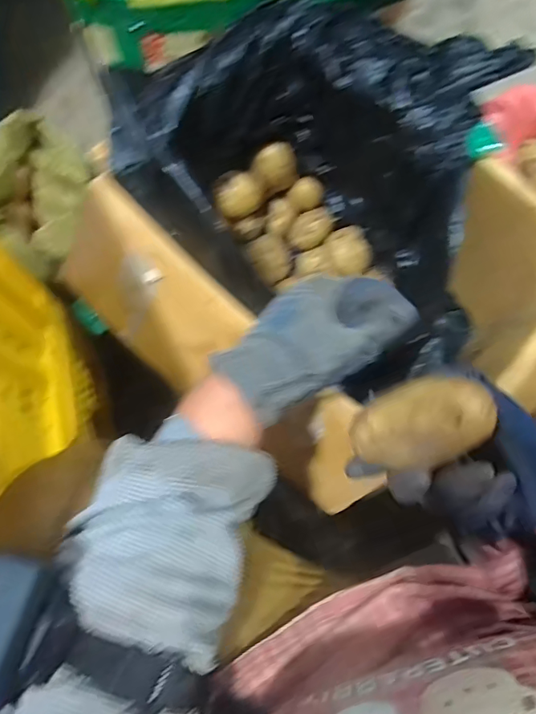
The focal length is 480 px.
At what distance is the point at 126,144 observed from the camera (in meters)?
0.50

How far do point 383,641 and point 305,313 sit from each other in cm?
21.9

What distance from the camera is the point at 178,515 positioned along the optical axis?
0.818 ft

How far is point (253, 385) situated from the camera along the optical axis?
28.2cm

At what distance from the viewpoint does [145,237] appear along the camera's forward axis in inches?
19.09

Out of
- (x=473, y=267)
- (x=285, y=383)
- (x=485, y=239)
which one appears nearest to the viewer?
(x=285, y=383)

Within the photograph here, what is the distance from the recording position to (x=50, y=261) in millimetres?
673

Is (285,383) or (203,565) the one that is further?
(285,383)

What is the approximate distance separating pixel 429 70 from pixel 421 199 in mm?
135

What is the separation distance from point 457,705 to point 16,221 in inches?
33.68

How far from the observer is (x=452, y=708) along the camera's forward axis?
0.709 feet

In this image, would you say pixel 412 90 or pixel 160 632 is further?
pixel 412 90

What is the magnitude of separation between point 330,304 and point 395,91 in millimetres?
346

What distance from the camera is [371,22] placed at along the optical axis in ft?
1.96

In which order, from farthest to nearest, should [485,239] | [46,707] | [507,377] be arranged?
1. [485,239]
2. [507,377]
3. [46,707]

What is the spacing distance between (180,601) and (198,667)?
3.8 centimetres

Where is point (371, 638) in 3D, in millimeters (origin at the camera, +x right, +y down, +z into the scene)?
(68, 185, 312)

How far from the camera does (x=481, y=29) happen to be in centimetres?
115.2

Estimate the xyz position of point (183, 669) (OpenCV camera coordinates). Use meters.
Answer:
(-0.043, 0.159, 0.242)

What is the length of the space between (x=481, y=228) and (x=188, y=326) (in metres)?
0.38

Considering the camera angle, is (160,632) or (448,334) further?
(448,334)

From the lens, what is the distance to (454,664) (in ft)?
0.80

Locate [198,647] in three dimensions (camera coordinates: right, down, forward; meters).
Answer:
(-0.036, 0.150, 0.246)
